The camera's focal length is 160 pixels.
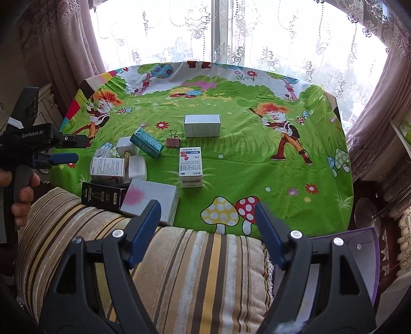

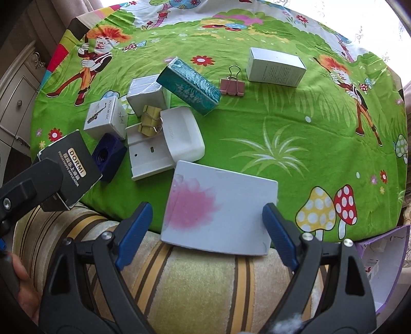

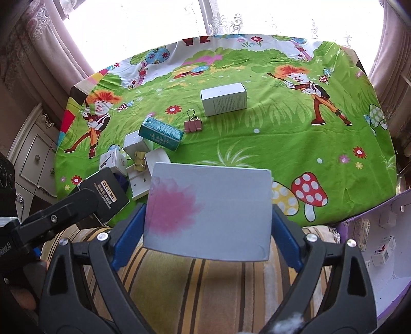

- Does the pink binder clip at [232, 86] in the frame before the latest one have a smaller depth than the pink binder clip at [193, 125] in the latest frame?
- yes
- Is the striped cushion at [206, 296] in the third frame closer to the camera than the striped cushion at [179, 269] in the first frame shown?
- yes
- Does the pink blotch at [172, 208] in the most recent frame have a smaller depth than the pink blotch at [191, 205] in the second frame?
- yes
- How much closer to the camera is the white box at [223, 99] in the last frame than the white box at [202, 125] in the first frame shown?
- 8.0 cm
